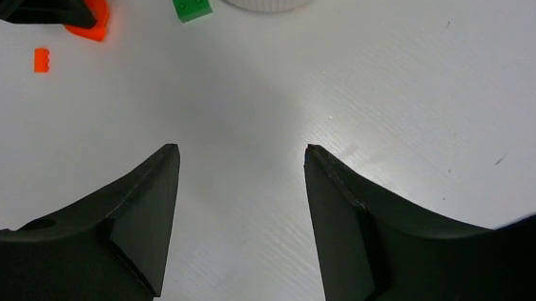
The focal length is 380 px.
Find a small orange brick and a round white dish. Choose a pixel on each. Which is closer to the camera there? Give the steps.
Small orange brick: pixel (42, 60), depth ~ 37.1 cm
Round white dish: pixel (272, 0), depth ~ 30.3 cm
Depths: 30.3 < 37.1
Answer: round white dish
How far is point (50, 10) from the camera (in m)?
0.304
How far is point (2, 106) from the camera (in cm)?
37.6
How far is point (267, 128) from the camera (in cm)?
35.6
